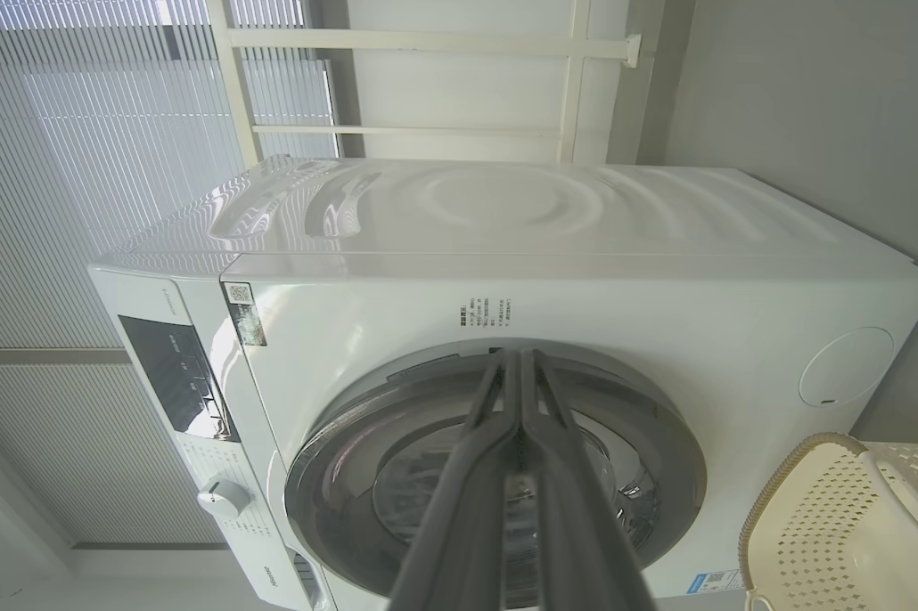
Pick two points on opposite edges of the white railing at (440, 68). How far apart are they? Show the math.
Real size ≈ 90.4 cm
Edge pixels: (220, 68), (583, 68)
Apparent size = 583 − 220 = 363 px
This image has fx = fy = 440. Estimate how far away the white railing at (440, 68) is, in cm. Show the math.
Distance from the camera = focal length × real size / apparent size = 440 × 90.4 / 363 = 109.6 cm
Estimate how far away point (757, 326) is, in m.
0.423
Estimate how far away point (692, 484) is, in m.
0.479
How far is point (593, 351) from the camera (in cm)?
42.2
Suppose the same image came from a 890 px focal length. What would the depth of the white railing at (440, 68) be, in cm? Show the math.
Distance from the camera = focal length × real size / apparent size = 890 × 90.4 / 363 = 221.6 cm
